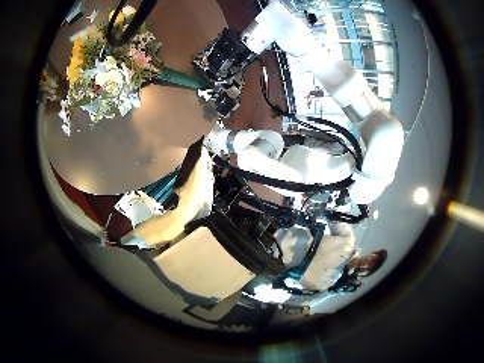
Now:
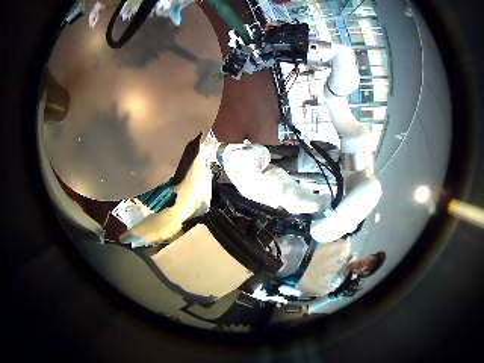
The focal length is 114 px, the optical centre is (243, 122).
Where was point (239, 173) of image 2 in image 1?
[254, 160]
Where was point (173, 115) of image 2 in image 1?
[180, 100]
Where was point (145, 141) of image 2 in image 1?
[151, 128]
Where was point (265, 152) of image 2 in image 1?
[279, 139]
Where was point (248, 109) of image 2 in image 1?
[253, 99]
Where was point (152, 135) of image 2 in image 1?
[157, 121]
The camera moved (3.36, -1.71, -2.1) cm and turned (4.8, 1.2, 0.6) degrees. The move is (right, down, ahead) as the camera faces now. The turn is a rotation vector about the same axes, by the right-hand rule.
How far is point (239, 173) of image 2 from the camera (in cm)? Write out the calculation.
Match in image 1: (254, 160)
Lens distortion: small
Without the rotation = (254, 160) rotated by (-4.8, -1.2, -0.6) degrees = (252, 171)
Disparity in x = 252 - 239 = 13 px
Pixels from centre = 252 - 243 = 9 px
Depth = (focal length · move right - pixels from centre · move ahead) / disparity = (114 · 3.36 - 9 · (-2.1)) / 13 = (383.04 - (-18.9)) / 13 = 401.94 / 13 = 30.9 cm
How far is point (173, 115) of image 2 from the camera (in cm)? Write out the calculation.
Match in image 1: (180, 100)
Lens distortion: too large to triangulate
Depth ≈ 35.8 cm
